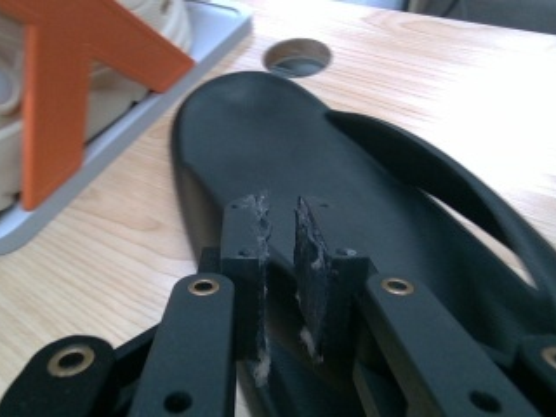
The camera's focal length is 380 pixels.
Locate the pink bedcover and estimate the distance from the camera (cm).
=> I can't see the pink bedcover here.
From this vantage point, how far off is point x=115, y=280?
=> About 17.7 cm
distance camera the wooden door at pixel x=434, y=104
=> This photo doesn't show any wooden door.
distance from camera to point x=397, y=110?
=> About 23.6 cm
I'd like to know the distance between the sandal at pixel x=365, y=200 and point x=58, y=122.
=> About 15.8 cm
